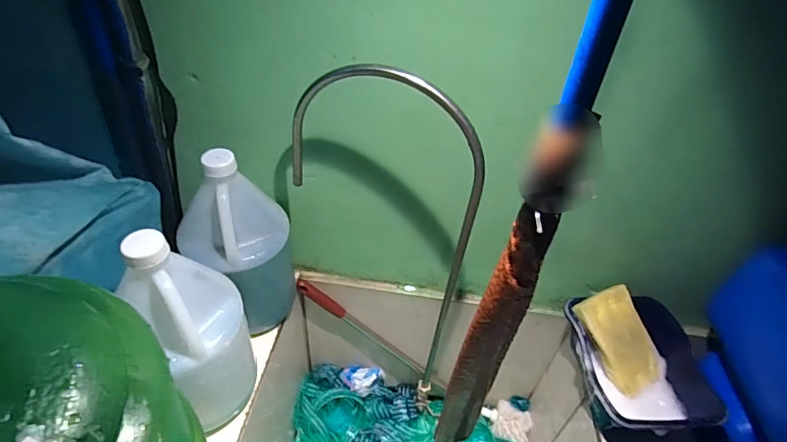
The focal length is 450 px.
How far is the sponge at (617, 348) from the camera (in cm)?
67.3
